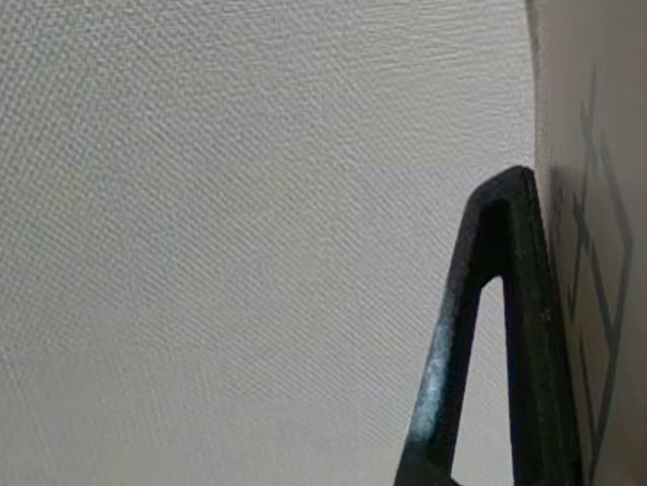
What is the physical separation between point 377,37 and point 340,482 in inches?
5.30

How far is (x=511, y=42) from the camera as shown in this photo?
212 millimetres

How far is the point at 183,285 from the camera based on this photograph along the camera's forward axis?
8.79 inches

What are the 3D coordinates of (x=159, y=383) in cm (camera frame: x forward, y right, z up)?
(23.7, -3.8, -3.4)

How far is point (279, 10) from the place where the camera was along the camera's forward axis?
0.19m

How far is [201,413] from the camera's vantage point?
246mm

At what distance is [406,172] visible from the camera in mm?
223

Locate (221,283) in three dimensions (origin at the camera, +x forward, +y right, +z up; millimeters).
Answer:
(226, -23, -9)

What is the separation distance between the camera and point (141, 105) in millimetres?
196

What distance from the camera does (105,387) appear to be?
232 mm

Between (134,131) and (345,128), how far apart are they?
1.76 inches

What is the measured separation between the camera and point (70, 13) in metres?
0.18

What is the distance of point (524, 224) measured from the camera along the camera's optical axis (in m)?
0.11

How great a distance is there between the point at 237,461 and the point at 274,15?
124 mm

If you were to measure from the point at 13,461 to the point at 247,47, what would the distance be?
0.12 meters

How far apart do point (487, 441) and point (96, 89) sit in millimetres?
163

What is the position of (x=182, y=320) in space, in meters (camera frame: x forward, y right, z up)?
(0.228, -0.032, -0.018)

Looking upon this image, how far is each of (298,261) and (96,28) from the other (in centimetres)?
7.2
